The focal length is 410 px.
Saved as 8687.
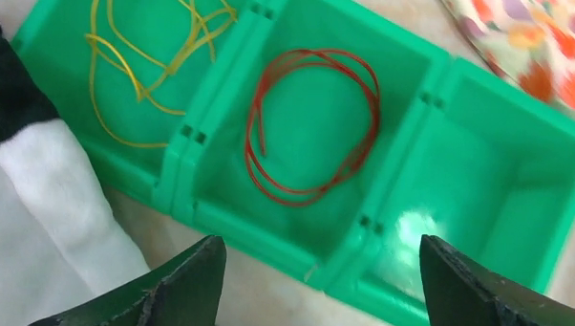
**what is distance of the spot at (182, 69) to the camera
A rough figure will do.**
Roughly 34 centimetres

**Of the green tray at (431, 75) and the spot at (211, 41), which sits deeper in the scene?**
The spot at (211, 41)

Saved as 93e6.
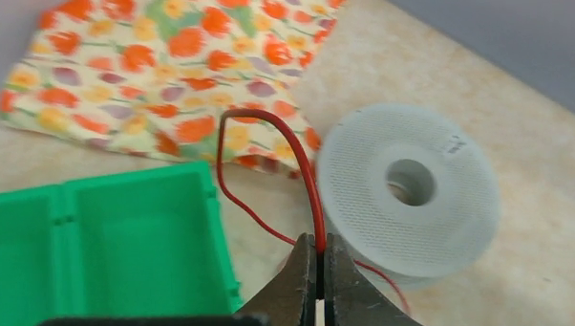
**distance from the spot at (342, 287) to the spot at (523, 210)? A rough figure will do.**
Roughly 50 centimetres

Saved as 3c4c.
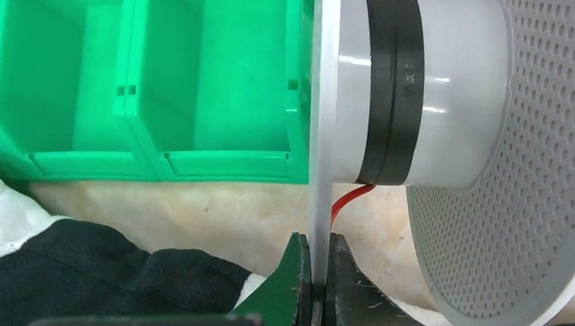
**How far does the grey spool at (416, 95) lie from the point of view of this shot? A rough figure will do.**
Roughly 13 centimetres

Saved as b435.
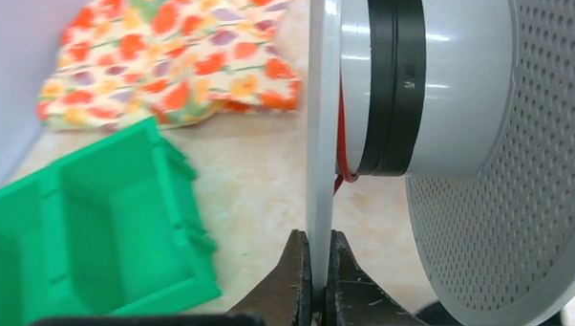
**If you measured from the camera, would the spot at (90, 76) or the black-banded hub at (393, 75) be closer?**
The black-banded hub at (393, 75)

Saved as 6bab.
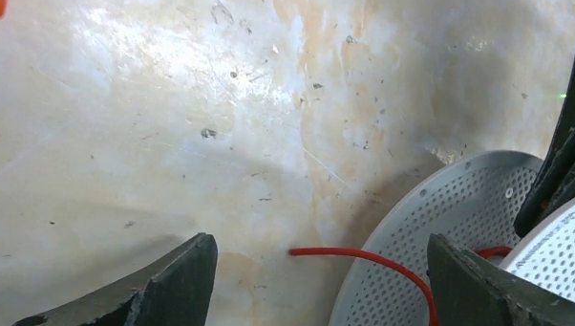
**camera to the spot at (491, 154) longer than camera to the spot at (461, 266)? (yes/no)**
Yes

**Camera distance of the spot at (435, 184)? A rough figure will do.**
Roughly 20 centimetres

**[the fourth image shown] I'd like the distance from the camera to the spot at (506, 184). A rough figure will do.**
Roughly 13 centimetres

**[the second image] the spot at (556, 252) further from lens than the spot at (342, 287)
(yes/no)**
Yes

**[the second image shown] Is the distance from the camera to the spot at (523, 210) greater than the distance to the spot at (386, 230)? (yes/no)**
Yes

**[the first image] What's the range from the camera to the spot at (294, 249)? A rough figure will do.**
Roughly 28 centimetres

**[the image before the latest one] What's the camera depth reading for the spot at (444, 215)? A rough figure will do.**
Roughly 16 centimetres

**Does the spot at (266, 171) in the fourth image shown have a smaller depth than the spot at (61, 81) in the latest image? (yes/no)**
No

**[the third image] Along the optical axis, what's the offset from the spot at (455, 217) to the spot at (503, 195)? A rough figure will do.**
Roughly -3 centimetres

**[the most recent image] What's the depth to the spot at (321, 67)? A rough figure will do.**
Roughly 19 centimetres

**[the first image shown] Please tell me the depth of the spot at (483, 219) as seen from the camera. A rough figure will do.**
Roughly 32 centimetres

